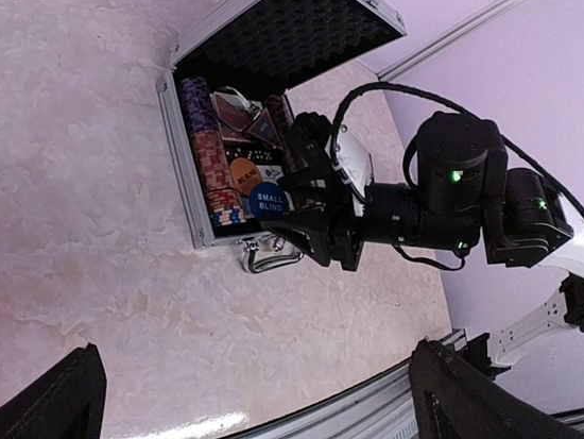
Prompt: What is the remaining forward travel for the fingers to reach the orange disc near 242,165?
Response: approx. 336 mm

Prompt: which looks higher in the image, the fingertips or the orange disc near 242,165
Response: the orange disc near 242,165

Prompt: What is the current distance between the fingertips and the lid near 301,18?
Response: approx. 352 mm

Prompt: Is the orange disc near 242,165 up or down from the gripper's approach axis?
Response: down

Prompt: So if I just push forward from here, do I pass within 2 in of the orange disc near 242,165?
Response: no

